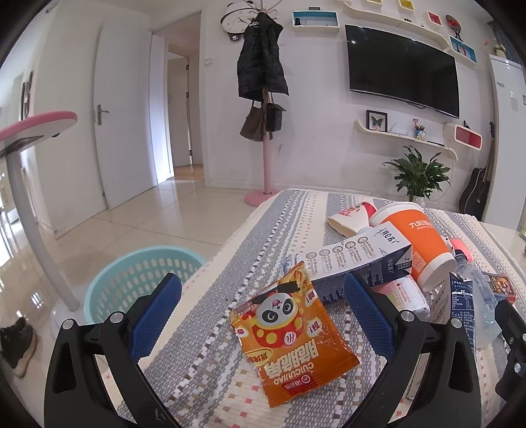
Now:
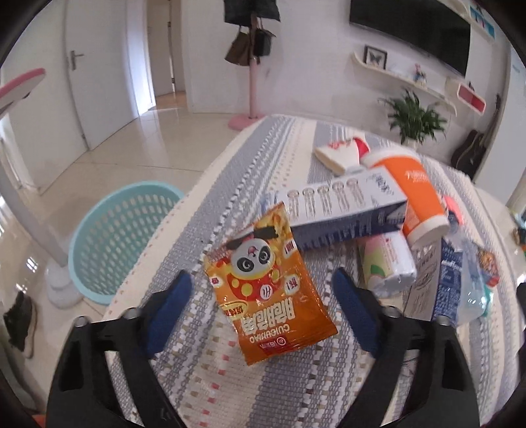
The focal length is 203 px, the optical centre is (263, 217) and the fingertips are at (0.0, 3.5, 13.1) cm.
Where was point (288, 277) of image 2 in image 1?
[310, 321]
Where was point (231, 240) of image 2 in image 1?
[256, 296]
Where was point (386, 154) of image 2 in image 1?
[390, 210]
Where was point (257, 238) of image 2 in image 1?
[280, 292]
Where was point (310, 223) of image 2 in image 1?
[327, 276]
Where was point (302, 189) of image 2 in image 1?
[319, 251]
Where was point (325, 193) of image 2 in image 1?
[340, 252]
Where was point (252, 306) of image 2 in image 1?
[277, 352]
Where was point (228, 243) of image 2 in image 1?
[253, 298]
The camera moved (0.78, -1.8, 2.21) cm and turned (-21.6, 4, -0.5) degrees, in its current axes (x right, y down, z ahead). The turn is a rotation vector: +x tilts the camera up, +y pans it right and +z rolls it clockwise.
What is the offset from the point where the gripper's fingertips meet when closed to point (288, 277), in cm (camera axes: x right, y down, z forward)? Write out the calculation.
Match in image 1: (310, 321)
Lens distortion: too large to triangulate
Depth ≈ 13.5 cm
Right of the camera = (x − centre x) × depth / focal length = (288 − 263) × 13.5 / 203 = 1.7 cm
Down from the camera = (y − centre y) × depth / focal length = (277 − 217) × 13.5 / 203 = 4.0 cm
From the fingertips = (right, down, depth) − fingertips = (1.7, 4.0, 13.5) − (0.0, 3.5, 13.1) = (1.7, 0.5, 0.4) cm
Is that point where the fingertips would close? yes
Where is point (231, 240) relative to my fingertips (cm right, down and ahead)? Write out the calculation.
Match in image 1: (256, 296)
Lens distortion: too large to triangulate
Depth ≈ 17.8 cm
Right of the camera = (x − centre x) × depth / focal length = (231 − 263) × 17.8 / 203 = -2.8 cm
Down from the camera = (y − centre y) × depth / focal length = (240 − 217) × 17.8 / 203 = 2.0 cm
From the fingertips = (right, down, depth) − fingertips = (-2.8, 2.0, 17.8) − (0.0, 3.5, 13.1) = (-2.8, -1.5, 4.7) cm
Is that point where the fingertips would close? no
